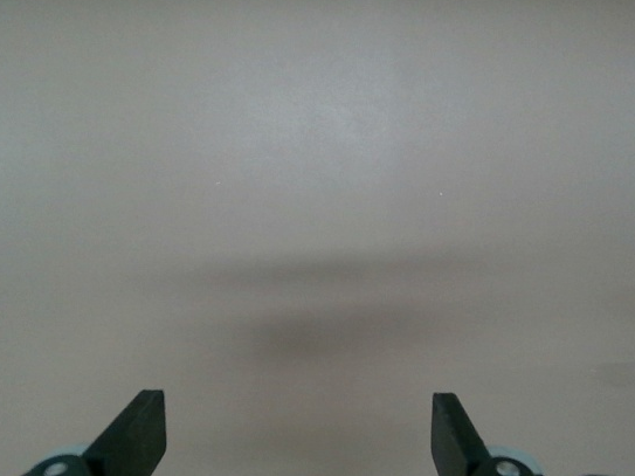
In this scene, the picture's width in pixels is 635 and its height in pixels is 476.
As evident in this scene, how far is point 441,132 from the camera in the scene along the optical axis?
547 millimetres

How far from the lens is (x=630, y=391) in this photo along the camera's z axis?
1.910 feet

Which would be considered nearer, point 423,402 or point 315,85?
point 315,85

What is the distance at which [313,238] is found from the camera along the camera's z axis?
56.7 cm

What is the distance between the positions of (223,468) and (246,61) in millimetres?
525

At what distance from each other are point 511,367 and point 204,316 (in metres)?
0.402

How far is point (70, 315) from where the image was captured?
58.7 centimetres

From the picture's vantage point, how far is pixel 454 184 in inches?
21.84

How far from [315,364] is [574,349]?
1.105 feet

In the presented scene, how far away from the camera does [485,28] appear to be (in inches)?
20.88

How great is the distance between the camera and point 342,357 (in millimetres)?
585

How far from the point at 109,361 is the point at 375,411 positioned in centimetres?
35.2

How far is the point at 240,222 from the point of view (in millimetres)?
567

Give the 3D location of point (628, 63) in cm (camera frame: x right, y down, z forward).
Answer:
(37.7, -21.1, 53.2)

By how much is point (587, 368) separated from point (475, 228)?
0.787ft

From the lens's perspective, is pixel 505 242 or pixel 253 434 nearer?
pixel 505 242

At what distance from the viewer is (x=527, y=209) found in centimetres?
55.7

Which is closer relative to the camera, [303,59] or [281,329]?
[303,59]

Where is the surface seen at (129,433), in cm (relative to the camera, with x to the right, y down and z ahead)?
(-5.2, 5.4, 12.7)

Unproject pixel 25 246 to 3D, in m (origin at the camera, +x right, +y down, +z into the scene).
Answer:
(-0.369, 0.010, 0.577)

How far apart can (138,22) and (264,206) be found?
0.265 m
